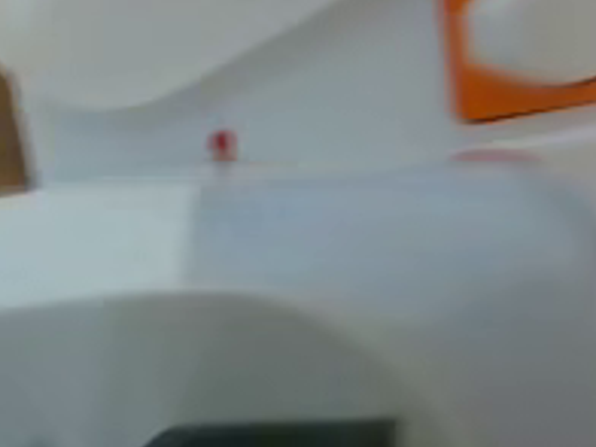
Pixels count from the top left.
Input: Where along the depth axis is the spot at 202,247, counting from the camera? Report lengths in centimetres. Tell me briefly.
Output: The estimated depth of the spot at 202,247 from the camera is 6.8 cm.
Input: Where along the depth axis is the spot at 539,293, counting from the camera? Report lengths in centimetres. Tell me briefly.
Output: The estimated depth of the spot at 539,293 from the camera is 6.8 cm.
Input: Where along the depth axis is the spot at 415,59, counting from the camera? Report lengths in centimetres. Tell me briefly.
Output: The estimated depth of the spot at 415,59 from the camera is 9.2 cm.
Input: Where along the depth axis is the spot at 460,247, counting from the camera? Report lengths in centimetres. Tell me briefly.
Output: The estimated depth of the spot at 460,247 from the camera is 6.9 cm.
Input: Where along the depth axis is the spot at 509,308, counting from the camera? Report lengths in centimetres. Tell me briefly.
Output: The estimated depth of the spot at 509,308 from the camera is 6.8 cm.
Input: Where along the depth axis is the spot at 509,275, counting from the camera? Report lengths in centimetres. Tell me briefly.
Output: The estimated depth of the spot at 509,275 from the camera is 6.8 cm.
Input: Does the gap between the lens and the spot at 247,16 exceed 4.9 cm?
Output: Yep.
